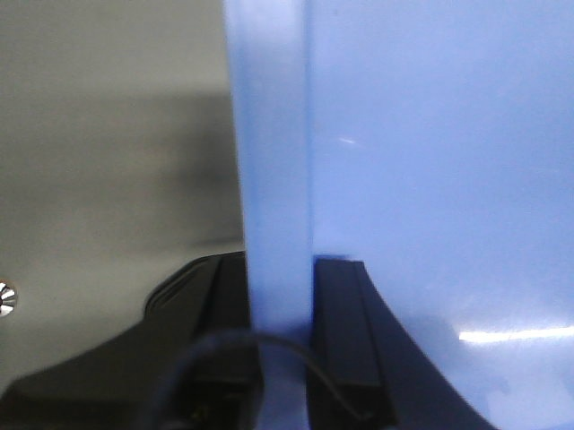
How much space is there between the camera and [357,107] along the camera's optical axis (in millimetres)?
117

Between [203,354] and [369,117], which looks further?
[369,117]

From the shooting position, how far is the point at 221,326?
8.5 cm

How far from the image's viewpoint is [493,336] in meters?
0.146

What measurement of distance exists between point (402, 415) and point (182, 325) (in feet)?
0.130

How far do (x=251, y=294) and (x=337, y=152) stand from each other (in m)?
0.052

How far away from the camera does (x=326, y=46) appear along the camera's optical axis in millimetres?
108

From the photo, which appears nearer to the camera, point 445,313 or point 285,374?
point 285,374

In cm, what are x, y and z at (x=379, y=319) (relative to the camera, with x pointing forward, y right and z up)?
(8.8, 2.0, -2.5)

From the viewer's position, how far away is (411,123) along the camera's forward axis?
12.1cm

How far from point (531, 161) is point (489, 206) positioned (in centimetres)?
1.7

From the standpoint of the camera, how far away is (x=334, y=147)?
12.0cm

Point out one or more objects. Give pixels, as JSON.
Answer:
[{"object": "thin black cable", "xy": [272, 339]}]

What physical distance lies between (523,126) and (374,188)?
4.5 cm

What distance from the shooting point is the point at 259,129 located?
2.87 inches

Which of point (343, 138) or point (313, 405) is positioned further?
point (343, 138)

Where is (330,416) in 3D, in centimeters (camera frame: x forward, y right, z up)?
(7.2, 0.9, -3.5)

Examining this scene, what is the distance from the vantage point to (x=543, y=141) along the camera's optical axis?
128 mm
